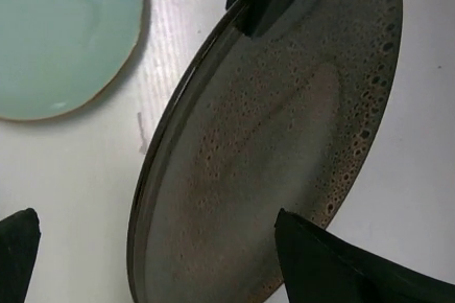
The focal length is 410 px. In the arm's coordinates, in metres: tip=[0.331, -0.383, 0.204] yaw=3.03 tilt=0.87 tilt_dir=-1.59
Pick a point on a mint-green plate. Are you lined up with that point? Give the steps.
Mint-green plate: pixel (22, 46)
Spot straight below the gripper: (163, 215)
Error right in the image ≈ -0.138 m
Error up in the image ≈ 0.122 m
Image right, in the arm's axes = (cos(yaw), sin(yaw)) = (cos(3.03), sin(3.03)) = (-0.994, 0.111)
Image up, in the arm's axes = (-sin(yaw), cos(yaw)) = (-0.111, -0.994)
Move = error right × image right + error up × image up = -0.138 × (-0.994, 0.111) + 0.122 × (-0.111, -0.994) = (0.124, -0.137) m
Target = tip + move = (0.331, -0.383) + (0.124, -0.137) = (0.455, -0.520) m
Length of the move = √(0.124² + (-0.137)²) = 0.185 m
Lined up (within 0.02 m)? 0.185 ≥ 0.02, so no
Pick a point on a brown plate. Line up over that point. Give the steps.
Brown plate: pixel (268, 126)
Spot straight below the gripper: (163, 215)
Error right in the image ≈ 0.050 m
Error up in the image ≈ 0.042 m
Image right, in the arm's axes = (cos(yaw), sin(yaw)) = (cos(3.03), sin(3.03)) = (-0.994, 0.111)
Image up, in the arm's axes = (-sin(yaw), cos(yaw)) = (-0.111, -0.994)
Move = error right × image right + error up × image up = 0.050 × (-0.994, 0.111) + 0.042 × (-0.111, -0.994) = (-0.054, -0.036) m
Target = tip + move = (0.331, -0.383) + (-0.054, -0.036) = (0.277, -0.419) m
Length of the move = √((-0.054)² + (-0.036)²) = 0.065 m
Lined up to begin with (within 0.02 m)? 0.065 ≥ 0.02, so no
